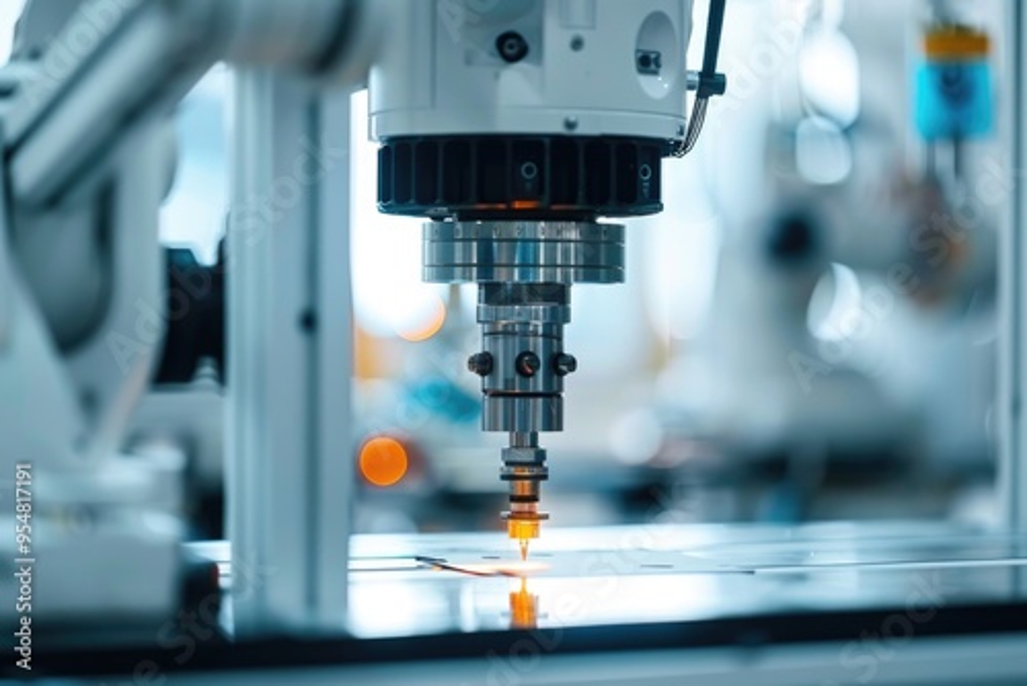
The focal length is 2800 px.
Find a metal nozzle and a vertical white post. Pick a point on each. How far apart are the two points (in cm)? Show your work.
Metal nozzle: at (524, 487), depth ≈ 130.1 cm
Vertical white post: at (290, 358), depth ≈ 140.5 cm
Difference in the image plane ≈ 13.1 cm
Depth difference = 140.5 - 130.1 = 10.4 cm
Total distance = √(difference in the image plane² + depth difference²) = √(13.1² + 10.4²) = 16.7 cm
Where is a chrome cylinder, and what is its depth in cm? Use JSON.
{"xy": [522, 305], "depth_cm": 127.3}
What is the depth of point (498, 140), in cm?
124.9
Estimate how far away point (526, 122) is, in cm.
124.1
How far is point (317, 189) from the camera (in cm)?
142.4
